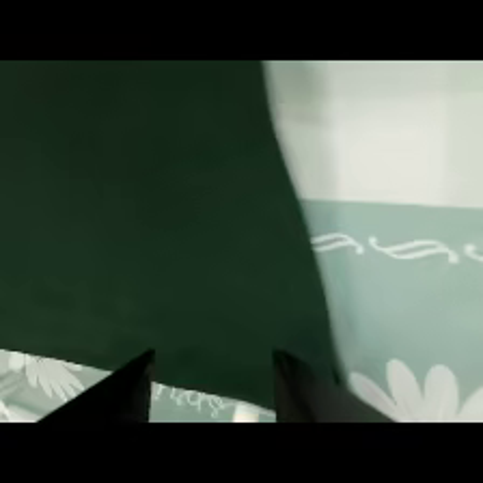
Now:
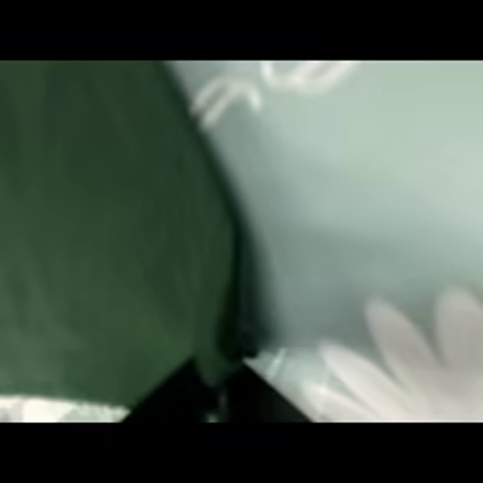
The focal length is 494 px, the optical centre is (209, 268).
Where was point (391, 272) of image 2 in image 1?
[404, 333]
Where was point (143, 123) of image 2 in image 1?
[275, 220]
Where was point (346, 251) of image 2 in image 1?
[381, 317]
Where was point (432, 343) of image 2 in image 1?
[415, 373]
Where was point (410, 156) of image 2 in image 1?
[433, 282]
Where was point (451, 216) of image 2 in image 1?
[445, 314]
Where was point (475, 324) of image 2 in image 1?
[442, 367]
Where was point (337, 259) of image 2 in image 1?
[374, 320]
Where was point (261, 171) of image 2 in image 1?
[344, 265]
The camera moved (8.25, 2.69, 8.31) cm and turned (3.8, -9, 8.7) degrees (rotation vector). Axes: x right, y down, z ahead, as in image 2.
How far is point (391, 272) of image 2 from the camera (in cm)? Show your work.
In image 1: (404, 333)
Lens distortion: small
With the camera's turn undone = (404, 333) rotated by (-3.8, 9, -8.7) degrees = (514, 334)
Shift in x = 514 − 391 = 123 px
Pixels from centre = 514 − 209 = 305 px
Depth = (focal length × move right − pixels from centre × move ahead) ÷ shift = (494 × 8.25 − 305 × 8.31) ÷ 123 = (4075.5 − 2534.55) ÷ 123 = 1540.95 ÷ 123 = 12.5 cm
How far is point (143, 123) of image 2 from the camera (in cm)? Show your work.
In image 1: (275, 220)
Lens distortion: small
With the camera's turn undone = (275, 220) rotated by (-3.8, 9, -8.7) degrees = (350, 236)
Shift in x = 350 − 143 = 207 px
Pixels from centre = 350 − 209 = 141 px
Depth = (focal length × move right − pixels from centre × move ahead) ÷ shift = (494 × 8.25 − 141 × 8.31) ÷ 207 = (4075.5 − 1171.71) ÷ 207 = 2903.79 ÷ 207 = 14.0 cm
